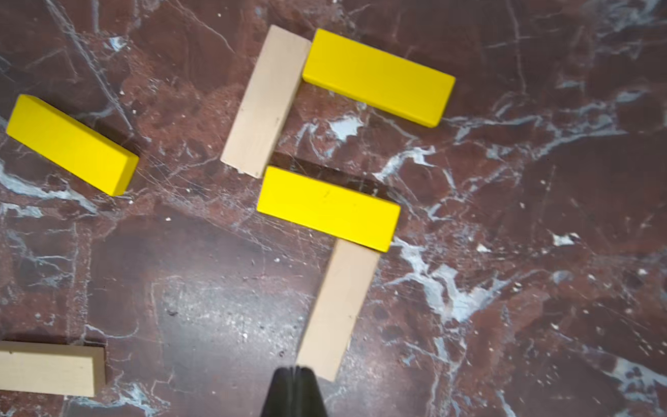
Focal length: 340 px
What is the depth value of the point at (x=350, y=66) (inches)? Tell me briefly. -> Looks like 8.5 inches.
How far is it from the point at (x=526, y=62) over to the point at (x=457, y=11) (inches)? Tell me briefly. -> approx 2.1 inches
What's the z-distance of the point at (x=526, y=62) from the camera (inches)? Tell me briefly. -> I'd estimate 9.1 inches.
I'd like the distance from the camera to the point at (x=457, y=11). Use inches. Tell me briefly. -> It's about 8.9 inches away.
